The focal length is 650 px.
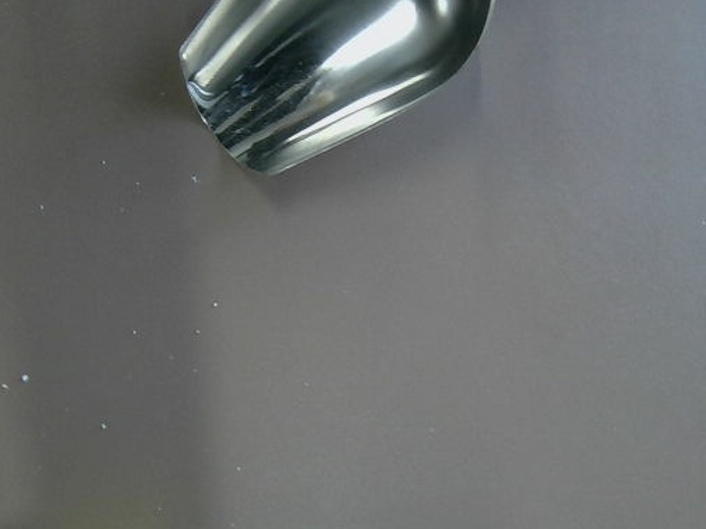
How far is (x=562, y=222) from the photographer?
0.33 metres

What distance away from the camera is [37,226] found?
12.72 inches

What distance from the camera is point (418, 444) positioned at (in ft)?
1.11

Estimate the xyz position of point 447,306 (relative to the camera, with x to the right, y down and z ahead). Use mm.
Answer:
(48, 22, 331)

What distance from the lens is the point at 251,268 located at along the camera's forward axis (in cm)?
32.7

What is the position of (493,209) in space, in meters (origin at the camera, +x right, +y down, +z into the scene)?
(0.071, -0.028, 0.326)

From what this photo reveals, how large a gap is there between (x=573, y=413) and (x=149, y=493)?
22.6cm

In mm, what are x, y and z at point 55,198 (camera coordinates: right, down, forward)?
(-145, -32, 322)

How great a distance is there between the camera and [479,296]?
1.084 feet

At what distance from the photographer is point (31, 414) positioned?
1.090ft

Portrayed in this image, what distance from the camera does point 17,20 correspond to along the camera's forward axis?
1.031ft

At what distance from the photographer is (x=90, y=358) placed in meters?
0.33

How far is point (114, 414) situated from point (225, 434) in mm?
57

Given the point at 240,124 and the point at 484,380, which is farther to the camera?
the point at 484,380

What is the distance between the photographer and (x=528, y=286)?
33.1 cm

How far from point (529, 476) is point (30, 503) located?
10.28 inches

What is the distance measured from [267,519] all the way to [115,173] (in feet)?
0.63

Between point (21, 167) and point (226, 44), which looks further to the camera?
point (21, 167)

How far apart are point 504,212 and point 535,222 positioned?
1.7 cm

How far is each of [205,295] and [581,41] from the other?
225 millimetres
